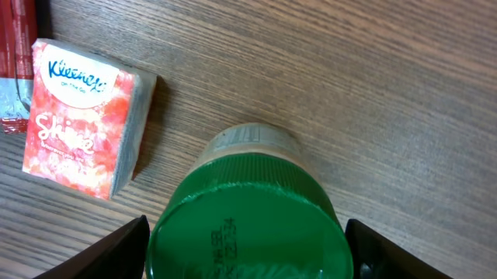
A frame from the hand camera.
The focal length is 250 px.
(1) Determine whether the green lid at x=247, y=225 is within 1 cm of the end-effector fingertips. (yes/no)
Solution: no
